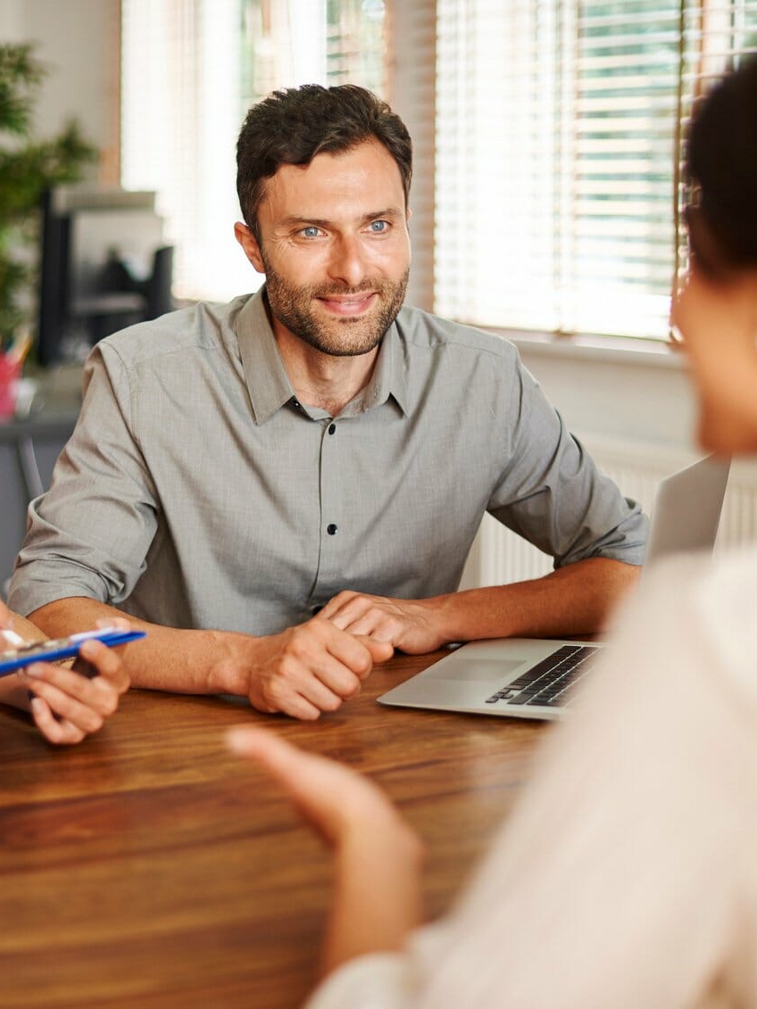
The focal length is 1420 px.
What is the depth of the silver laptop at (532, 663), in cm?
140.8
